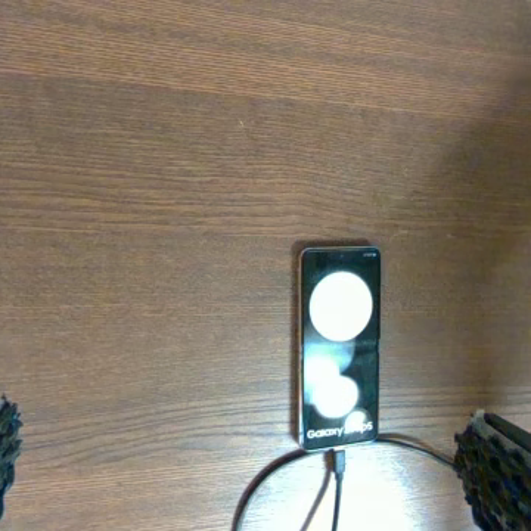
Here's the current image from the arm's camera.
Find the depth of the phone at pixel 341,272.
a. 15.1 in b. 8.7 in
a
